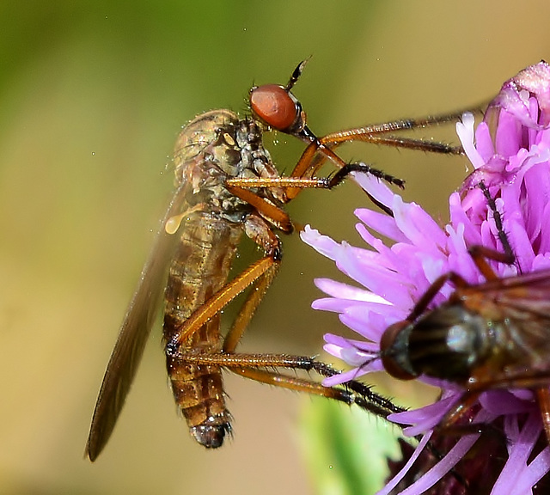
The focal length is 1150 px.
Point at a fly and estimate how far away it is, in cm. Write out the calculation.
Position in the image: (210, 250)
Edges: (93, 460), (302, 64)
Size in the image = sqrt((302 - 93)^2 + (460 - 64)^2) = 448 px
Real size ≈ 1.2 cm
Distance = focal length * real size / size in the image = 1150 * 1.2 / 448 = 3.1 cm
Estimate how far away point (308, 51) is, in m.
0.04
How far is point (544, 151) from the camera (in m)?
0.02
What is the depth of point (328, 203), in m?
0.04
